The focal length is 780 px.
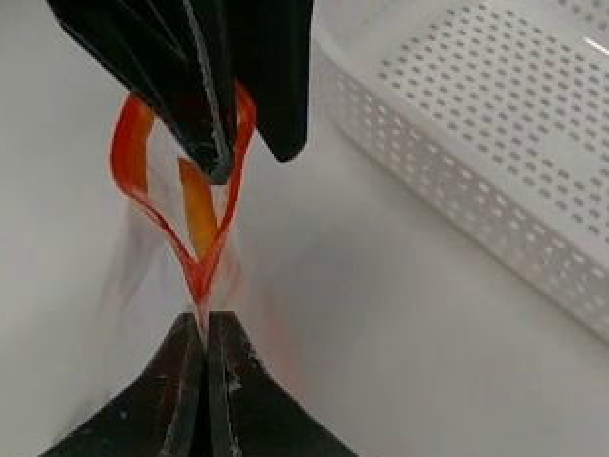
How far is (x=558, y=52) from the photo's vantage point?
0.554 m

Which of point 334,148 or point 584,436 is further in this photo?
point 334,148

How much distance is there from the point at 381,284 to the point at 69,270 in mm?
177

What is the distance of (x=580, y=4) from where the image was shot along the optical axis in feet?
1.820

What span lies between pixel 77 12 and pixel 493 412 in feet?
0.975

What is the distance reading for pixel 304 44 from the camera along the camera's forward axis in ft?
0.764

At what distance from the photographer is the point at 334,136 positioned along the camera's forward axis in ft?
1.640

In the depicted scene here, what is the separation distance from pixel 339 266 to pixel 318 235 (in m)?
0.024

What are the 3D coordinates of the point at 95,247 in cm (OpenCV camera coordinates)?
(-12.1, 1.1, 43.8)

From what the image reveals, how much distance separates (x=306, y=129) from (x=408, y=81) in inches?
11.76

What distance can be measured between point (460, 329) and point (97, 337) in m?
0.199

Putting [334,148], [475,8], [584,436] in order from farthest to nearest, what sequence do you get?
1. [475,8]
2. [334,148]
3. [584,436]

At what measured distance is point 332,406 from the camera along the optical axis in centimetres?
40.6

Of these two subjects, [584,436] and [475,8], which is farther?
[475,8]

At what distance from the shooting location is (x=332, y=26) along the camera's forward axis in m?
0.485

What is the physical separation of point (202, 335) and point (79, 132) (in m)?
0.381

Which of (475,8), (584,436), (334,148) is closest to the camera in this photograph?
(584,436)

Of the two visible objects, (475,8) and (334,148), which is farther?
(475,8)

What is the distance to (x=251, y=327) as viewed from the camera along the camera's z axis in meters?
0.424

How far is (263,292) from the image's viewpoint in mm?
436

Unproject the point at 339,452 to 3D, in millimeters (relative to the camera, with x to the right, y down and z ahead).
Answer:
(4, 24, 85)

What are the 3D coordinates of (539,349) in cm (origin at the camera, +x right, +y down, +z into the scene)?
(12.7, 6.6, 43.8)

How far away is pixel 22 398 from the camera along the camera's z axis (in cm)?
38.7
